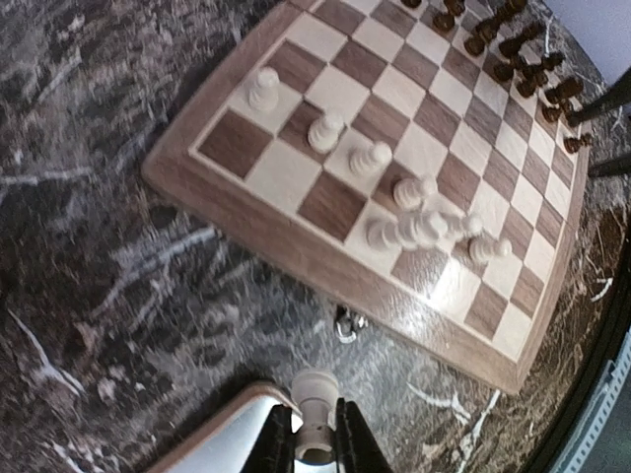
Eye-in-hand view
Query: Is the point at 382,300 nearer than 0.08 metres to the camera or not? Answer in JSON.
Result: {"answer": false}
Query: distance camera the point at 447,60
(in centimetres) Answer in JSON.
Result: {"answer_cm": 20.7}
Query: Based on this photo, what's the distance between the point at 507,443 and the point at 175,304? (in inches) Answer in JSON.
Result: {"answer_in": 11.4}
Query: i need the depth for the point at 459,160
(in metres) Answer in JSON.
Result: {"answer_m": 0.199}
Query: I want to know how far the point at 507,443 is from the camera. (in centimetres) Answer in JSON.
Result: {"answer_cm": 22.1}
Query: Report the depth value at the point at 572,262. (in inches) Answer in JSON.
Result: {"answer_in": 9.9}
